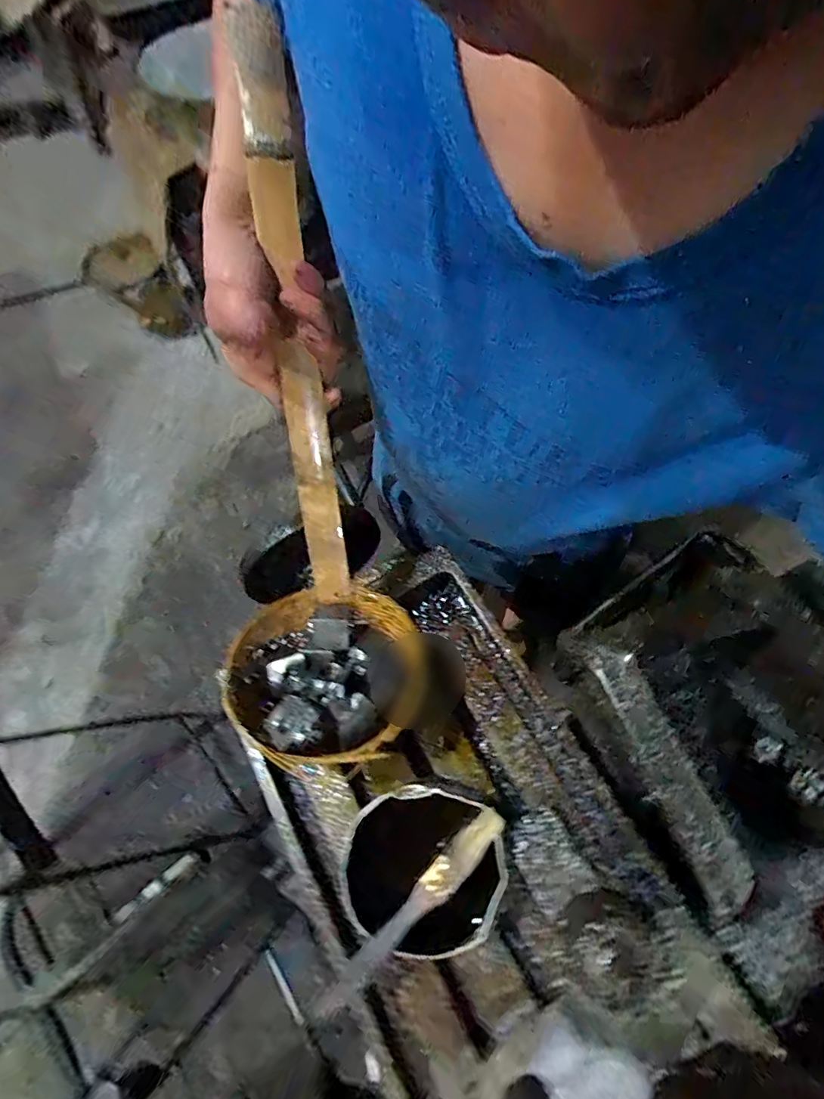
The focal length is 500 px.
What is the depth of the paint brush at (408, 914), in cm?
32.7
